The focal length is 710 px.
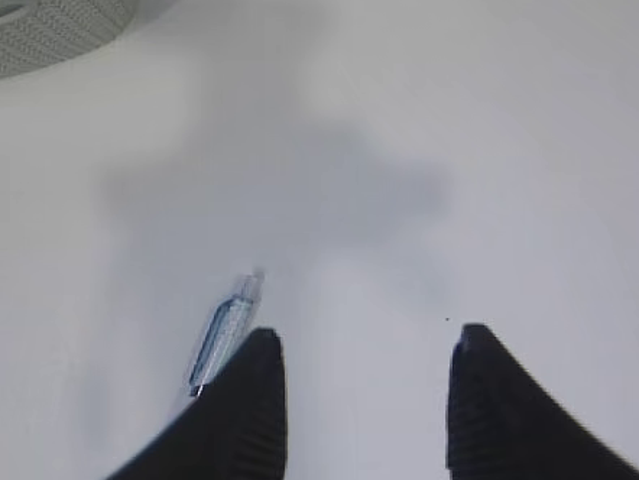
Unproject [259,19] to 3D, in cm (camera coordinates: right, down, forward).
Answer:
(-3.3, -12.0, 38.3)

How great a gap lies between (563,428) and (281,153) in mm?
300

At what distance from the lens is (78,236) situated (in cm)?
38.2

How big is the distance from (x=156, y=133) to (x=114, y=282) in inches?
3.18

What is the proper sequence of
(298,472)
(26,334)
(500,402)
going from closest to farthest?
(500,402) < (298,472) < (26,334)

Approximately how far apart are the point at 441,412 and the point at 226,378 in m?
0.267

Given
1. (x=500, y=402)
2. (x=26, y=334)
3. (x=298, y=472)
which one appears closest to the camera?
(x=500, y=402)

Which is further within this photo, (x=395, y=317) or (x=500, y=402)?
(x=395, y=317)

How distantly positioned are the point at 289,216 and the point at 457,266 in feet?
0.294

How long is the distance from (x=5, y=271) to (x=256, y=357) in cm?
31.9

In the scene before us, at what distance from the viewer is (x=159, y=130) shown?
0.383m

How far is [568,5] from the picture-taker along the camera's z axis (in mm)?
362

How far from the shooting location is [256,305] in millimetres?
365

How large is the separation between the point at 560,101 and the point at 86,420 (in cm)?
28.8

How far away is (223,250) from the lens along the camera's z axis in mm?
371

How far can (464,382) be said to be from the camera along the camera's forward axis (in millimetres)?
104

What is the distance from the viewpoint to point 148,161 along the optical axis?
1.253ft

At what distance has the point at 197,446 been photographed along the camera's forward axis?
3.30 inches

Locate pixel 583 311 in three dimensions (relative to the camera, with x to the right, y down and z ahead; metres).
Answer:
(0.129, 0.035, 0.344)

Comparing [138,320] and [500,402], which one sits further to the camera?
[138,320]

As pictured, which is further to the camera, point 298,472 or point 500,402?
point 298,472

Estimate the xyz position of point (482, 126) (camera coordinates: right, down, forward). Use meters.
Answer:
(0.084, -0.059, 0.360)

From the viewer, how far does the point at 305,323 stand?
0.361 meters
